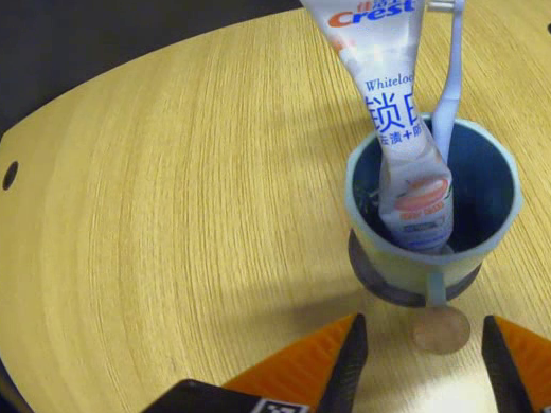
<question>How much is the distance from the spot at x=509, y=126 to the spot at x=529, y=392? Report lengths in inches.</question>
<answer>10.5 in or so.</answer>
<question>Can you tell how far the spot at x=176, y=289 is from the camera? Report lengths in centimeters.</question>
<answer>It's 27.4 cm away.</answer>
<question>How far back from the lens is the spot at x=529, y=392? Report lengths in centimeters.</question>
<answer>About 6.3 cm.</answer>
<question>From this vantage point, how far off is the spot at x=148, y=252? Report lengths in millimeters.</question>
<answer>Looks like 300 mm.</answer>
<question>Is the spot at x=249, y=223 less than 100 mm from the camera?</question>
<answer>no</answer>
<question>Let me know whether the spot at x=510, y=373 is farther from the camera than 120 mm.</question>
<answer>no</answer>
